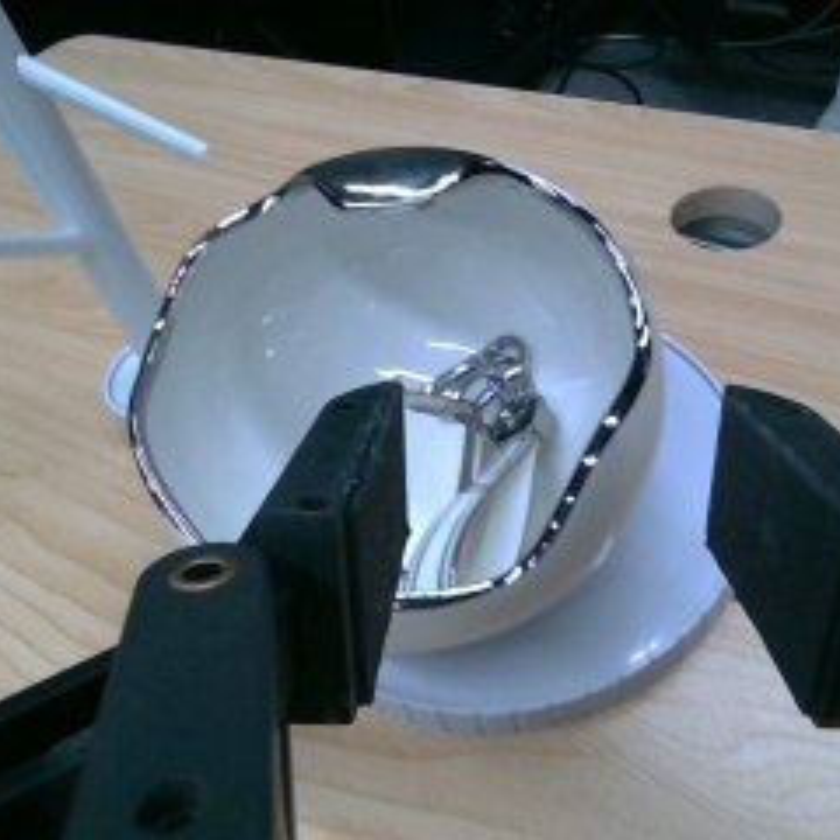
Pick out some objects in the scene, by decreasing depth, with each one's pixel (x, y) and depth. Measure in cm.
- metal utensil: [491, 393]; 24.2 cm
- white bowl: [404, 264]; 24.1 cm
- white round plate: [656, 589]; 22.0 cm

